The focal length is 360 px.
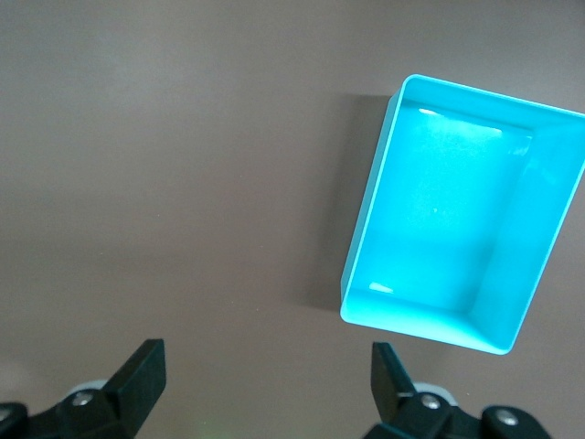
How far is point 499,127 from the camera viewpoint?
0.51m

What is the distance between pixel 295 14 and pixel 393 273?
40.7 cm

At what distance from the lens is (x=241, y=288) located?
57.3cm

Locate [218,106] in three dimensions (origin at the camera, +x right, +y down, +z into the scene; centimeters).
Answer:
(-11.1, -16.6, 51.2)

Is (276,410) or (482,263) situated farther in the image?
(276,410)

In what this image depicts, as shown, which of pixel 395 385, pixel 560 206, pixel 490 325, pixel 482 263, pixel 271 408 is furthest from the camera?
pixel 271 408

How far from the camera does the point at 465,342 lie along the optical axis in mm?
481

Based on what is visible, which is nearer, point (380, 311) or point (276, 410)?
point (380, 311)

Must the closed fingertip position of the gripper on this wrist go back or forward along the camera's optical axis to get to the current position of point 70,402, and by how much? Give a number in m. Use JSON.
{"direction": "back", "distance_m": 0.061}

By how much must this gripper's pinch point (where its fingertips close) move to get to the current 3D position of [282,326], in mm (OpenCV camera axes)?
(-9, 116, 422)

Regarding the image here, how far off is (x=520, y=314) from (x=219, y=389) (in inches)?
19.22

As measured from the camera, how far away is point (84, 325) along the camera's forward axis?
59.4 centimetres

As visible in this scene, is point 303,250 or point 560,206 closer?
point 560,206

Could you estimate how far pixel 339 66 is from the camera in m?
0.50

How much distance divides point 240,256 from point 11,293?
39.3 cm

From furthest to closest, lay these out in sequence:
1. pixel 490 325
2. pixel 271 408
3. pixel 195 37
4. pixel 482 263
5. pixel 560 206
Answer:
pixel 271 408, pixel 482 263, pixel 490 325, pixel 195 37, pixel 560 206

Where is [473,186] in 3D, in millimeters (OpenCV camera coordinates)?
(270, -53, 531)

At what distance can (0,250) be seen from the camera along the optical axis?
567 millimetres

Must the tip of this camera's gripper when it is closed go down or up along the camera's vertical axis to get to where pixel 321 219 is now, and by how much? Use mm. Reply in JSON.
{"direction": "up", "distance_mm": 61}

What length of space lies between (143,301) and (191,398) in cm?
19.7

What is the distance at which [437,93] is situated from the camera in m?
0.45

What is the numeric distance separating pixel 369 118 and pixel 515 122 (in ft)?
0.67

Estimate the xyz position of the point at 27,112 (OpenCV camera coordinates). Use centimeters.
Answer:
(-39.5, -16.1, 51.9)

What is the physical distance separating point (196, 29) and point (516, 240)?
0.54 meters

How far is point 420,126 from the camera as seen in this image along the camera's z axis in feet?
1.69

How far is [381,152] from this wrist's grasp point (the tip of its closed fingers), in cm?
35.6

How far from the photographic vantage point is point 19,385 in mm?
623
